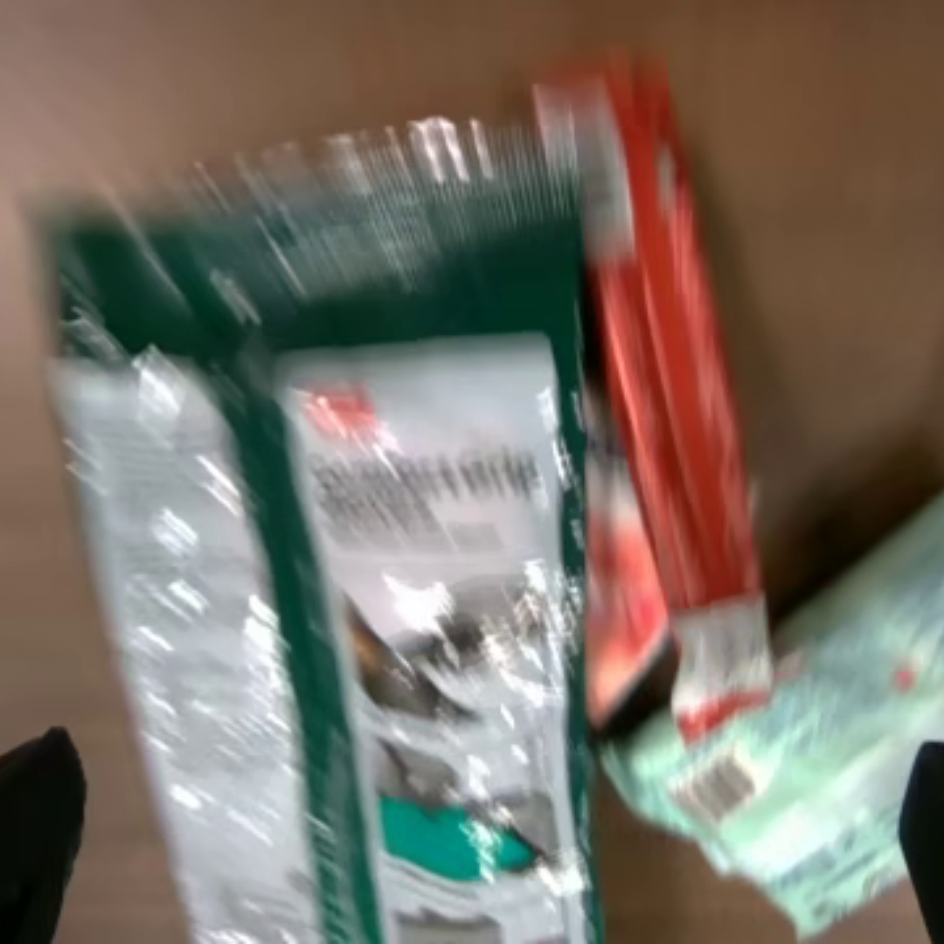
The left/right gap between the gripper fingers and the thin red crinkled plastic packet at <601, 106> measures 2.3 centimeters right.
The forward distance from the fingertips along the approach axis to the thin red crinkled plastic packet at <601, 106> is 13.0 centimeters.
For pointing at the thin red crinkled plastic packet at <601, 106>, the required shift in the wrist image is up.
